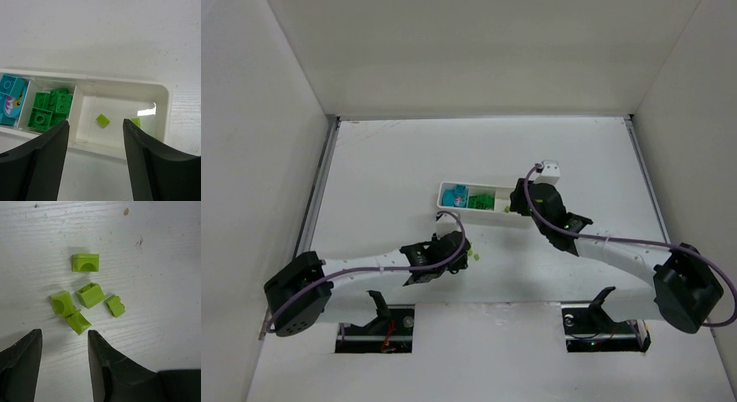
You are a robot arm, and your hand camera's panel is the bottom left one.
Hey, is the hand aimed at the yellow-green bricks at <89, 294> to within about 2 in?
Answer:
Yes.
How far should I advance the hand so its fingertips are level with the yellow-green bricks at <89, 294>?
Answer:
Around 1.1 in to go.
